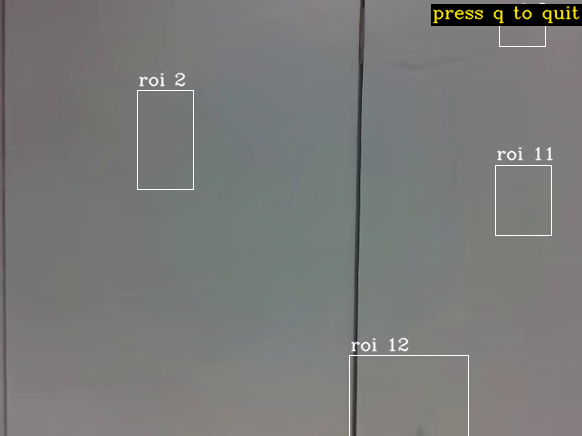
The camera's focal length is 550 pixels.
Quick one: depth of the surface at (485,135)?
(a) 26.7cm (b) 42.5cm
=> (b)
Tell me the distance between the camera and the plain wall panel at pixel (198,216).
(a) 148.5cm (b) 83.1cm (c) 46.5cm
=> (c)
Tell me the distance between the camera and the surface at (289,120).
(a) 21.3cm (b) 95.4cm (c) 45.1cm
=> (c)
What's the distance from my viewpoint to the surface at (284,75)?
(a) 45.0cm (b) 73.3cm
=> (a)
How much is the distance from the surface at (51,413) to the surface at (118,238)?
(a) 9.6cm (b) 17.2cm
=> (b)
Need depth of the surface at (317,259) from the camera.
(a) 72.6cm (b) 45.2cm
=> (b)
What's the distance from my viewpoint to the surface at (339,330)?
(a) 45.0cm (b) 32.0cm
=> (a)
